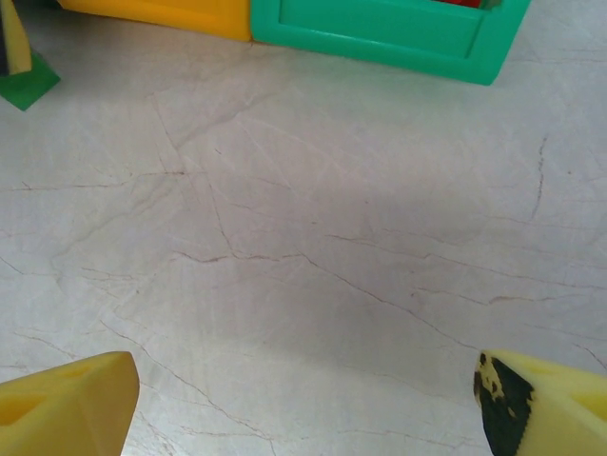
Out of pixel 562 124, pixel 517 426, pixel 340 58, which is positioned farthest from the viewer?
pixel 340 58

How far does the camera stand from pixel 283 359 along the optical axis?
0.582 ft

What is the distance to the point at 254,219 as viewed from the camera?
7.75 inches

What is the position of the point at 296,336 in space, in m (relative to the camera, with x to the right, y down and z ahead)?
(-0.003, 0.052, 0.179)

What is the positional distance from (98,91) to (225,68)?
0.083 m

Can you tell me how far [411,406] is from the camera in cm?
16.6

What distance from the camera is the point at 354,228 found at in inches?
7.44

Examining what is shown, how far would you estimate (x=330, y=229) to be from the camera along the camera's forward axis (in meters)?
0.190

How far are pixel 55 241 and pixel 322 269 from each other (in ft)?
0.498

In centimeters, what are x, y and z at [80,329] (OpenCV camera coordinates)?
(-11.7, 5.4, 19.3)

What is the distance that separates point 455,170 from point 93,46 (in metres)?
0.237

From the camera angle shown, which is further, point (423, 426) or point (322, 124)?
point (322, 124)

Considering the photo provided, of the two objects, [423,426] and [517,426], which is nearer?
[517,426]

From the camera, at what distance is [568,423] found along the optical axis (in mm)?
62

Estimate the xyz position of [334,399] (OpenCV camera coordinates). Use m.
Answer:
(0.014, 0.078, 0.170)

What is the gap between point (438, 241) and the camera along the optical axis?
18.2 cm

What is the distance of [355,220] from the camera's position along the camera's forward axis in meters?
0.190

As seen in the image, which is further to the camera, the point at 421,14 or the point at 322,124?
the point at 322,124

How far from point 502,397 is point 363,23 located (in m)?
0.162

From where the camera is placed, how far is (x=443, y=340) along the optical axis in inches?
6.73

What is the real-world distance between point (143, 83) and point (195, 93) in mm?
36

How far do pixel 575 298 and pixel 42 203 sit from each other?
0.931 feet

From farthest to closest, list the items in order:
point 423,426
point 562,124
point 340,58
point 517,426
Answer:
point 340,58, point 562,124, point 423,426, point 517,426
